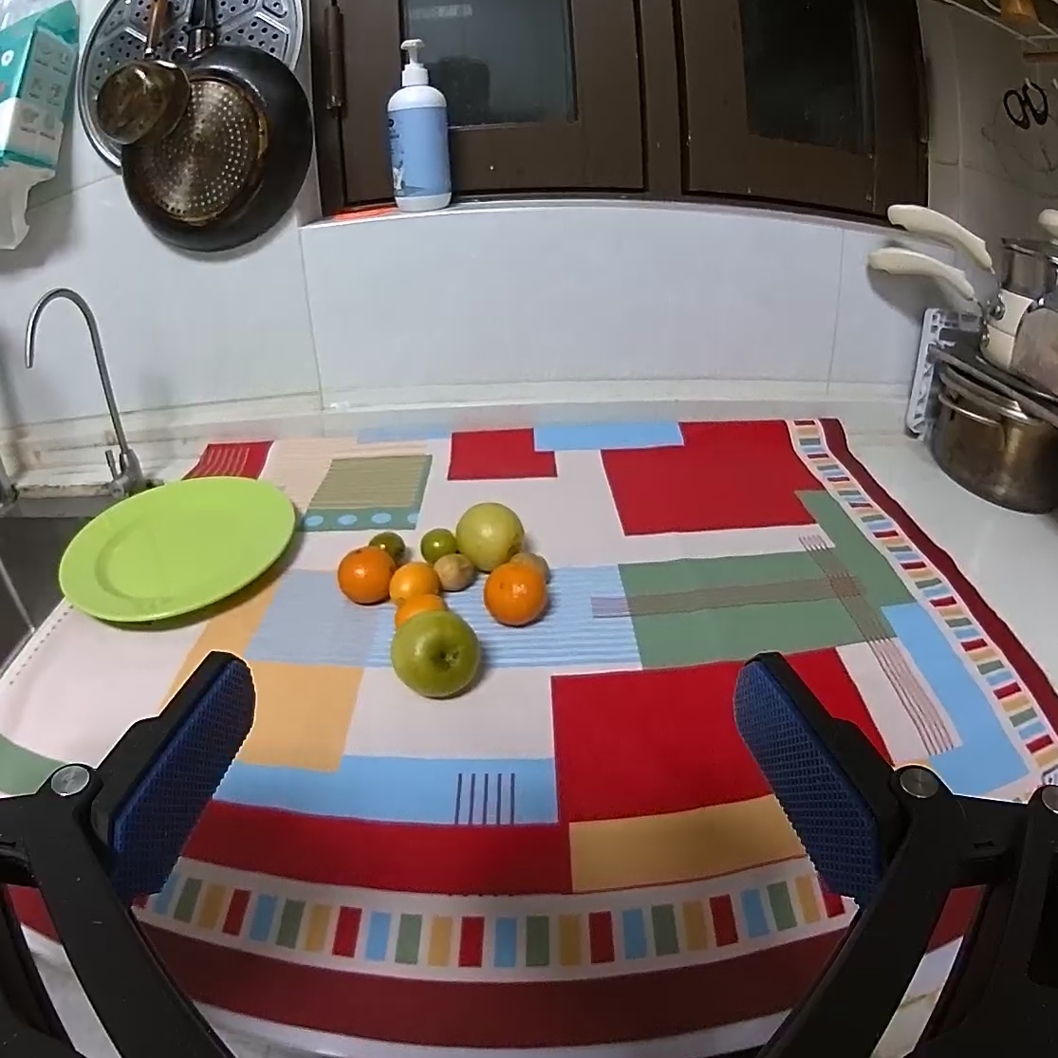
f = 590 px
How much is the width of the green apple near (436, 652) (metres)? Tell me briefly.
Roughly 0.050 meters.

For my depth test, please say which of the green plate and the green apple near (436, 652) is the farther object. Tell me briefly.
Probably the green plate.

